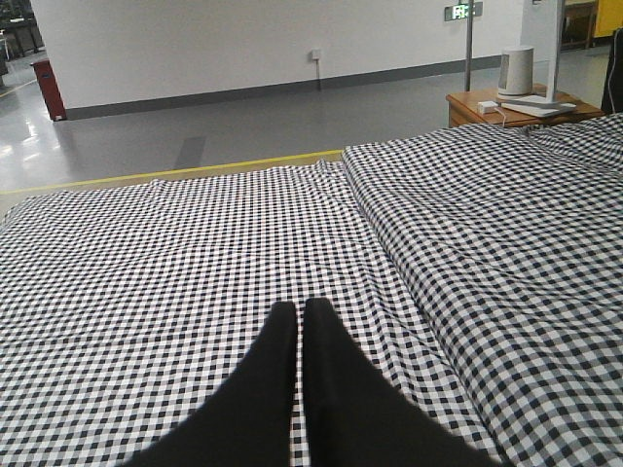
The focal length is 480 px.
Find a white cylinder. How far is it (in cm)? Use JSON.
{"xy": [518, 58], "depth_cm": 179.7}
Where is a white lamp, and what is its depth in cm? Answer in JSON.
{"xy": [537, 106], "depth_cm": 170.8}
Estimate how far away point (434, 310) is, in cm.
74.0
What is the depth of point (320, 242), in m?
1.05
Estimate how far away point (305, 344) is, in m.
0.10
